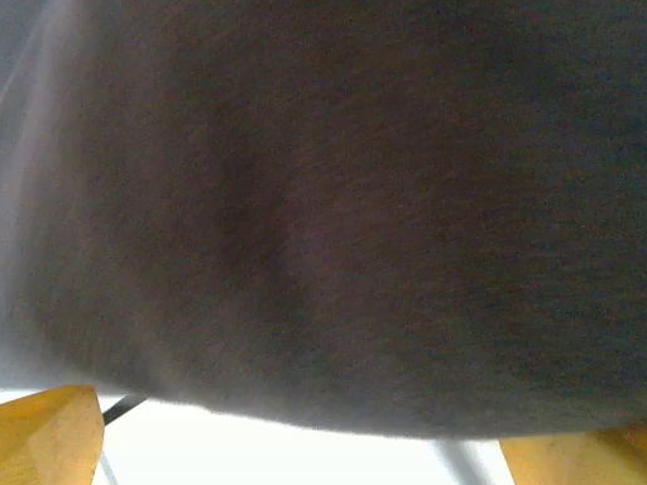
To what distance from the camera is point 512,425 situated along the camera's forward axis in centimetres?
7.5

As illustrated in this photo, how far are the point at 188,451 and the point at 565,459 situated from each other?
0.093 metres

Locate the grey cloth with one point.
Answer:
(330, 168)

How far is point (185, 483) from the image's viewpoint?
134 millimetres

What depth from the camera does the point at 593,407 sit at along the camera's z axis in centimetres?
7.3

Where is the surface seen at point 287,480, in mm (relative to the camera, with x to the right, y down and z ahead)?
(-9, 57, 120)

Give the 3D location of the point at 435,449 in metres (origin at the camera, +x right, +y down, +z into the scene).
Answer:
(0.023, 0.042, 0.104)

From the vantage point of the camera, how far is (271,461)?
122 mm

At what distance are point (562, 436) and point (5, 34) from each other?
0.608ft

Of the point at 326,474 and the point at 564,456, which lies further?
the point at 326,474

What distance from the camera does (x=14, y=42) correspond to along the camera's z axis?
0.151 meters

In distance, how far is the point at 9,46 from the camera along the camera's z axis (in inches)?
6.00

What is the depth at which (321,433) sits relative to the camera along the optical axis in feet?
0.379

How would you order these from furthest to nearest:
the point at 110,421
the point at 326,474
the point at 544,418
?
1. the point at 110,421
2. the point at 326,474
3. the point at 544,418

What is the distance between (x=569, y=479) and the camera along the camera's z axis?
77 mm

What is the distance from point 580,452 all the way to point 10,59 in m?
0.182
